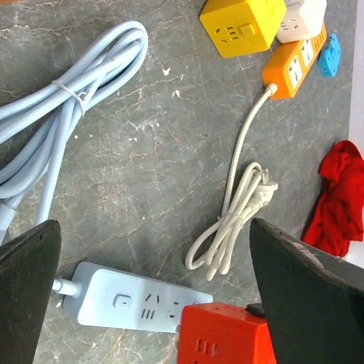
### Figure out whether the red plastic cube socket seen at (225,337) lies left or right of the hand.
right

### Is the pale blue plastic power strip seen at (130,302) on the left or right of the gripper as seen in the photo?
left

